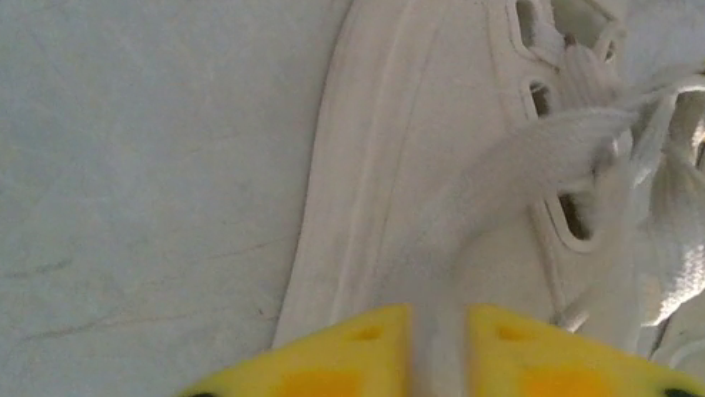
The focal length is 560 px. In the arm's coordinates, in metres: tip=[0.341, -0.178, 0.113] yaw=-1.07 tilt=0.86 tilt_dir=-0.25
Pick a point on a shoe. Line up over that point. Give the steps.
Shoe: pixel (490, 166)
Going straight down, the gripper lands at: (240, 275)
Gap right in the picture ≈ 0.036 m
Gap up in the picture ≈ 0.030 m
Picture right, in the arm's axes = (cos(yaw), sin(yaw)) = (cos(-1.07), sin(-1.07)) = (0.480, -0.877)
Picture up, in the arm's axes = (-sin(yaw), cos(yaw)) = (0.877, 0.480)
Move = gap right × picture right + gap up × picture up = 0.036 × (0.480, -0.877) + 0.030 × (0.877, 0.480) = (0.044, -0.017) m
Goal = tip + move = (0.341, -0.178) + (0.044, -0.017) = (0.385, -0.195) m
Length of the move = √(0.044² + (-0.017)²) = 0.047 m
Lined up to begin with (within 0.02 m)? 0.047 ≥ 0.02, so no
